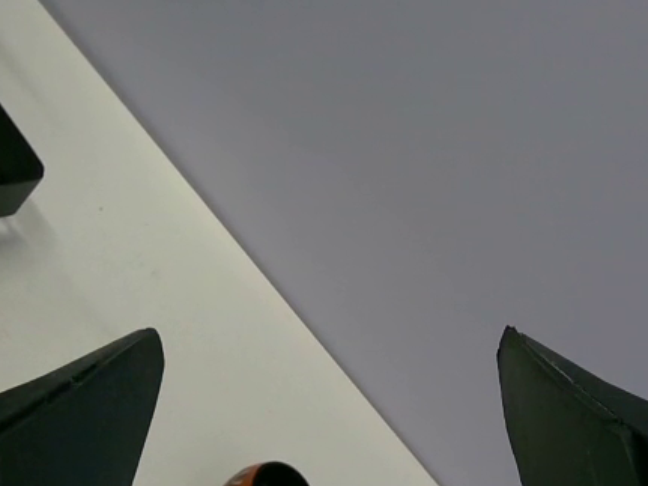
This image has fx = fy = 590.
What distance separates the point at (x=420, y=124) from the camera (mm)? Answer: 607 mm
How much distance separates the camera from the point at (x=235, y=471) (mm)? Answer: 523 mm
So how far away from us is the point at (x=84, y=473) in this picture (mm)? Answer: 108 mm
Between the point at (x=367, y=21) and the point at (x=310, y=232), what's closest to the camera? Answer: The point at (x=367, y=21)
